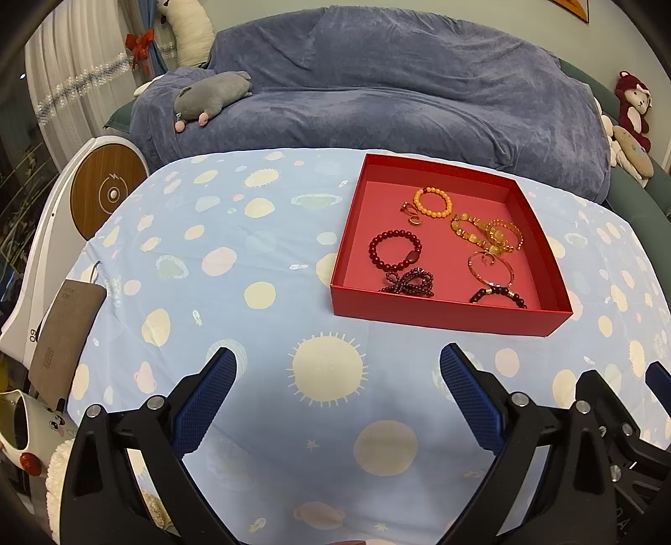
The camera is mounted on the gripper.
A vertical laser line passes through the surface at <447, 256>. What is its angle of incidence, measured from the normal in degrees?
1

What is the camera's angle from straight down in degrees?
39

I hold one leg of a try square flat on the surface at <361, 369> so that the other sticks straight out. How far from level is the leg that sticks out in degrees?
90

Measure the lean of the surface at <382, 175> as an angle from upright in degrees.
4

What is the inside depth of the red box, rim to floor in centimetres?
4.6

